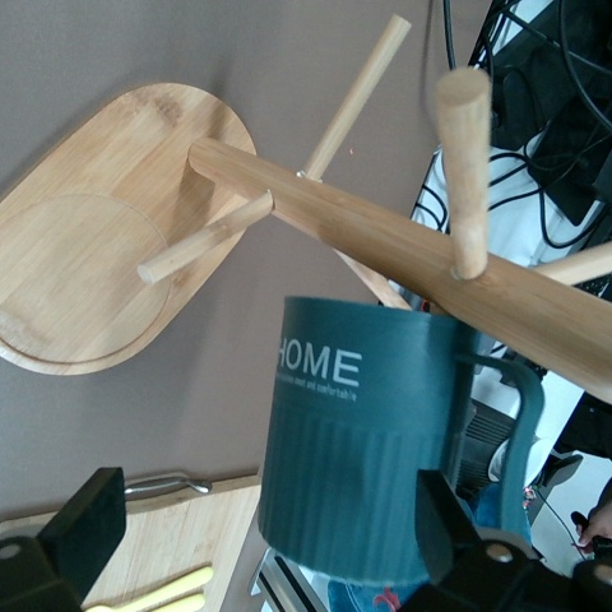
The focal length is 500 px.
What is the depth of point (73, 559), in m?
0.117
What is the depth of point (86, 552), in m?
0.123
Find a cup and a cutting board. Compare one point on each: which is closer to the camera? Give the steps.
Cup: at (375, 379), depth ~ 16.7 cm
Cutting board: at (55, 296), depth ~ 31.8 cm
Comparison: 16.7 < 31.8
Closer: cup
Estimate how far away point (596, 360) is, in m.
0.127
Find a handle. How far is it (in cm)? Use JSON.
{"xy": [463, 89], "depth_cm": 9.1}
